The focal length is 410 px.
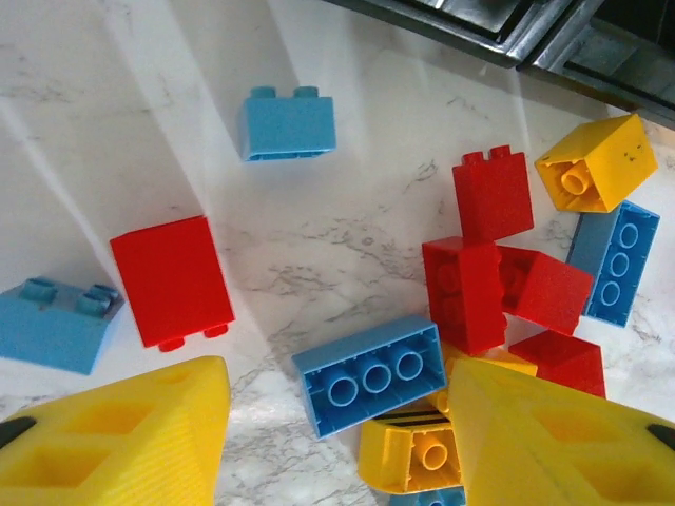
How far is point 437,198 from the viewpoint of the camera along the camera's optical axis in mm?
202

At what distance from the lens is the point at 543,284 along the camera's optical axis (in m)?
0.189

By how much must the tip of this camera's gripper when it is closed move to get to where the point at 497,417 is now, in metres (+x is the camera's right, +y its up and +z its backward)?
(0.026, 0.002, 0.027)

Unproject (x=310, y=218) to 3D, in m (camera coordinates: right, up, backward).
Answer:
(-0.011, 0.014, -0.183)

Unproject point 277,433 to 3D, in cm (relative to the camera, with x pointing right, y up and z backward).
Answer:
(-2.7, -8.4, -19.0)

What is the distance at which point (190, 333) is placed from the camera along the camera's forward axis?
0.143 metres

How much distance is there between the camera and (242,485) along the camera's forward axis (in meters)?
0.187

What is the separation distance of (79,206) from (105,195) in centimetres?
1.0

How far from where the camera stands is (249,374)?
0.183m

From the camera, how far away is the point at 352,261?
7.56 inches

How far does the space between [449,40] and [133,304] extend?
0.155 m

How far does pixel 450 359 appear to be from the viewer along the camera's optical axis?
7.40 inches

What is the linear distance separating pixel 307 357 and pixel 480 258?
3.36 inches

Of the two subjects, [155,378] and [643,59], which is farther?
[643,59]

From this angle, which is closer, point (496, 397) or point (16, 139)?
point (496, 397)

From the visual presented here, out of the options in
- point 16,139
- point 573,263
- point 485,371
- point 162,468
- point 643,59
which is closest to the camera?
point 162,468

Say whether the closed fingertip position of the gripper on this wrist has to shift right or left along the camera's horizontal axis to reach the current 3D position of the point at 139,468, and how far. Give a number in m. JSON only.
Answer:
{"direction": "left", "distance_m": 0.028}

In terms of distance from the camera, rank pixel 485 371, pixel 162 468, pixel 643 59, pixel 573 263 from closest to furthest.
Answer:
pixel 162 468 → pixel 485 371 → pixel 643 59 → pixel 573 263

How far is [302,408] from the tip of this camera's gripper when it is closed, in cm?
10.8

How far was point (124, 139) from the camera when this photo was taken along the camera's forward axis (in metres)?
0.157

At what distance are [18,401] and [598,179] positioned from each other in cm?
26.3

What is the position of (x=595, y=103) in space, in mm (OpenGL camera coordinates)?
(143, 82, -226)

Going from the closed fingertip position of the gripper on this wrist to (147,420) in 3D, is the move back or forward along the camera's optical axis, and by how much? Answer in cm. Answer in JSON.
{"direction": "back", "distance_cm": 3.0}

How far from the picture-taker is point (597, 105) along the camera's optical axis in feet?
0.744

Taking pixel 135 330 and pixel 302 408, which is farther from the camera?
pixel 302 408

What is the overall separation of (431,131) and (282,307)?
0.357ft

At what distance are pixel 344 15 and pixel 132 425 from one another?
0.174 metres
